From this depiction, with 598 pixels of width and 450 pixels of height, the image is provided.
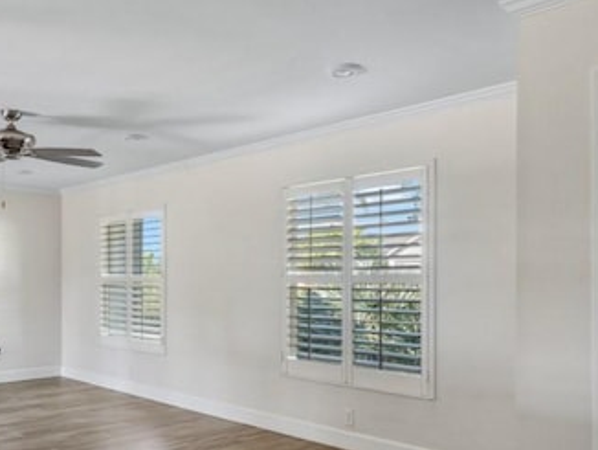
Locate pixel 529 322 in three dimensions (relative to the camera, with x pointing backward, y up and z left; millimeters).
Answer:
(-2773, -433, -984)

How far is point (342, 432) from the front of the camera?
473 centimetres

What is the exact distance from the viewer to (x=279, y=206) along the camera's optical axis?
531cm

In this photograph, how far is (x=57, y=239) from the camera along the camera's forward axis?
312 inches

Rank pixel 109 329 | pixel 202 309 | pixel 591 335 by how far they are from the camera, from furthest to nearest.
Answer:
pixel 109 329 → pixel 202 309 → pixel 591 335

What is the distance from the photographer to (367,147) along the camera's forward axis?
479cm

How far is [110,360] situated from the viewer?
7045mm

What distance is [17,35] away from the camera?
289cm

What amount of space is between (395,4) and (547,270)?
4.37 feet

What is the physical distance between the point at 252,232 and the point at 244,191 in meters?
0.39

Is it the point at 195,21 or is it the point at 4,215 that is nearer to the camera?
the point at 195,21

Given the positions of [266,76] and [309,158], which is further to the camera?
[309,158]

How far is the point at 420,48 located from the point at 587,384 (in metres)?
1.84

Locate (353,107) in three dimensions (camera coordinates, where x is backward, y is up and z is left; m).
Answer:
(-4.47, 0.82, -0.36)

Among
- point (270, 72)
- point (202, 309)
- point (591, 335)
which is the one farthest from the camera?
point (202, 309)

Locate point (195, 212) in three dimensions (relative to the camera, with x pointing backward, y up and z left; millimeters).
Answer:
(-6069, 125, 1065)

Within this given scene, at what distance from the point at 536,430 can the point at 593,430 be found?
229 millimetres

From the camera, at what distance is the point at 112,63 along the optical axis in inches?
132

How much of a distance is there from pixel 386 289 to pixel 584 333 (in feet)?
6.63

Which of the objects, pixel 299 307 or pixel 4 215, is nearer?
pixel 299 307

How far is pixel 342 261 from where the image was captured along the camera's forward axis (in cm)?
482

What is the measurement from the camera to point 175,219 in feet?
20.6

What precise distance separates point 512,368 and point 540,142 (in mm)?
1762
